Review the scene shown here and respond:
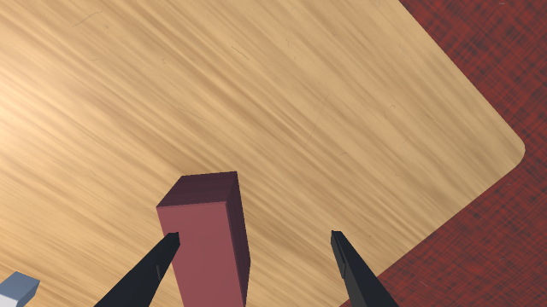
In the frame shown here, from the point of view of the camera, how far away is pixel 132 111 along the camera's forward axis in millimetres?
155

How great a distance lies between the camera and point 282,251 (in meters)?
0.19

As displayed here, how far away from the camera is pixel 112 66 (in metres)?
0.15

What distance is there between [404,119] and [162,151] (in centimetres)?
15.3

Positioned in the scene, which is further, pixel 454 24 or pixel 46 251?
pixel 46 251

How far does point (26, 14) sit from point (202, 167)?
12.5 cm

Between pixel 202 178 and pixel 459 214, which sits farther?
pixel 459 214

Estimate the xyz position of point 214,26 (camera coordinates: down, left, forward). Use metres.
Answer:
(-0.070, 0.032, 0.139)

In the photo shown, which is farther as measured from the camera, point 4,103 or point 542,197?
point 542,197

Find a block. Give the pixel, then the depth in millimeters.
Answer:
[208, 239], 137 millimeters

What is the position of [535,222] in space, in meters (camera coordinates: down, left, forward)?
(0.050, -0.189, 0.183)

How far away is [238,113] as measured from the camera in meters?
0.15

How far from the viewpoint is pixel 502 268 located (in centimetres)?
19.7

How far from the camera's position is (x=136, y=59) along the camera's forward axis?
0.475 feet

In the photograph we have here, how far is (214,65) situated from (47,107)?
4.18 inches

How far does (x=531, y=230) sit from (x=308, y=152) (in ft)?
0.58

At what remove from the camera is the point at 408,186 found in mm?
172

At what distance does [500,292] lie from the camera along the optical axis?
0.672ft
